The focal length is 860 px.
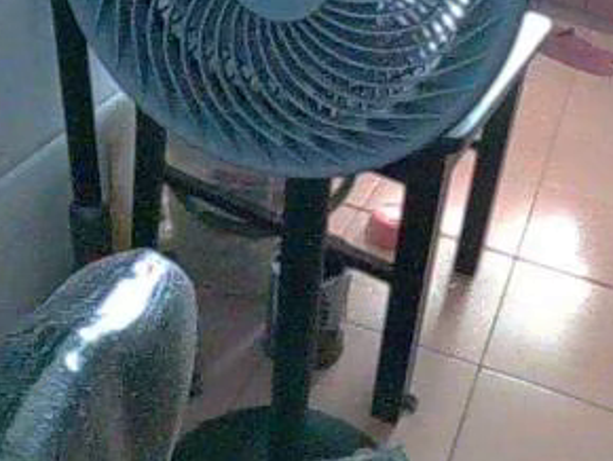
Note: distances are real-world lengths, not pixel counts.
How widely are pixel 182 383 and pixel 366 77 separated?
0.376 metres

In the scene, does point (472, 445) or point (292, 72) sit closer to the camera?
point (292, 72)

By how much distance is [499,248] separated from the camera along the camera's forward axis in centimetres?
133.5

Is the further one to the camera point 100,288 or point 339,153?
point 339,153

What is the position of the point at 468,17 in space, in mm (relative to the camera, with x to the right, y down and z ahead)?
(84, -109, 434)

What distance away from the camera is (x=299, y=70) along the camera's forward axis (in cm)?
46.7

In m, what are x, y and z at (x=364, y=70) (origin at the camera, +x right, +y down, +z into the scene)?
(0.032, -0.085, 0.457)

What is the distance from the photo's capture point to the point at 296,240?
2.286 feet

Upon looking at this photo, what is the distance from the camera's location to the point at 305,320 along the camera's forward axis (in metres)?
0.750

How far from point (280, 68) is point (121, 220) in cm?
64.3

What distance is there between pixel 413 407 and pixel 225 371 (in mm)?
238

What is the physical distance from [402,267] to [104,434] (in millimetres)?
840

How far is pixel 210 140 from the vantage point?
0.495 metres

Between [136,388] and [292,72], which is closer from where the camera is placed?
[136,388]

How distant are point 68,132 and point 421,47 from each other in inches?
23.46

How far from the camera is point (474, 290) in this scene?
4.108 feet

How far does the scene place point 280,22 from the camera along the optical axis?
0.450 meters

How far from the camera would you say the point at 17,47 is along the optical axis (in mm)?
887

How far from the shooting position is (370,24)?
447 millimetres

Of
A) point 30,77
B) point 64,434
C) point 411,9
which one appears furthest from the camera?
point 30,77

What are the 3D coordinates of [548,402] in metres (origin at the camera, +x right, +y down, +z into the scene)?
(0.316, 0.224, 1.080)

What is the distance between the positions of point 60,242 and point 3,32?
275mm

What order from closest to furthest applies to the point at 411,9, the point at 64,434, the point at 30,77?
the point at 64,434 < the point at 411,9 < the point at 30,77
